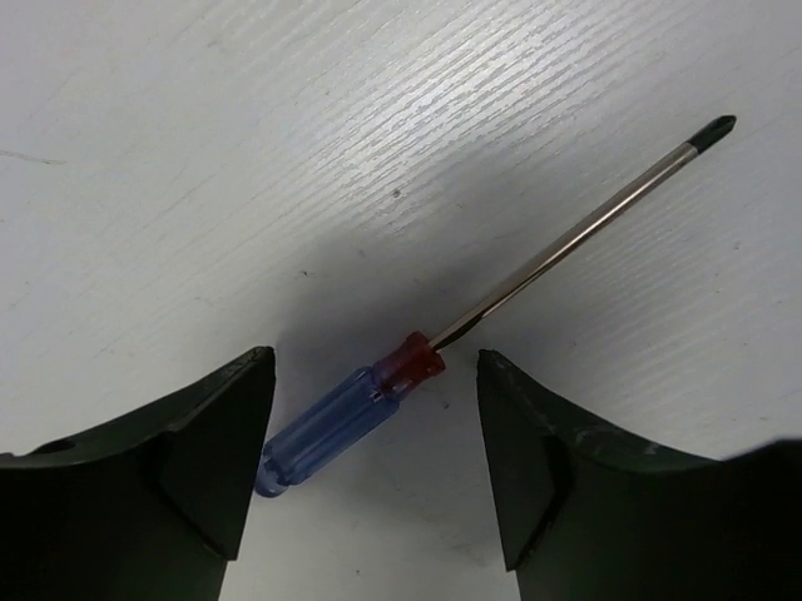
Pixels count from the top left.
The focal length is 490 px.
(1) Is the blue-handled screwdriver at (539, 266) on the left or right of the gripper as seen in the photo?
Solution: right
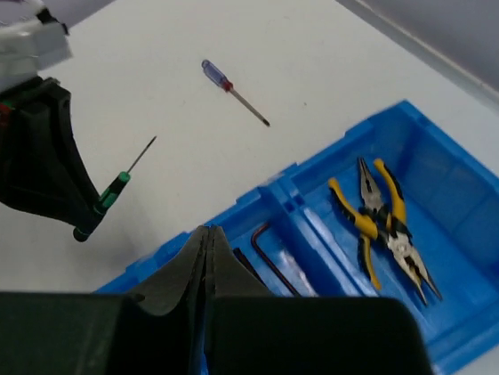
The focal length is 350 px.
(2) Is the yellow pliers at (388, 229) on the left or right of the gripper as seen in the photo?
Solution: right
